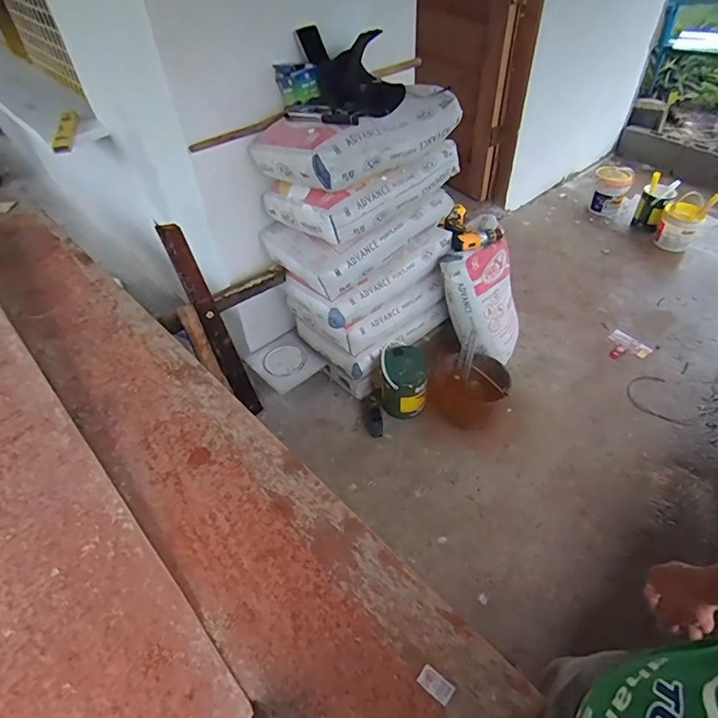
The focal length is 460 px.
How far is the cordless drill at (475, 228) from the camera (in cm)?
171.2
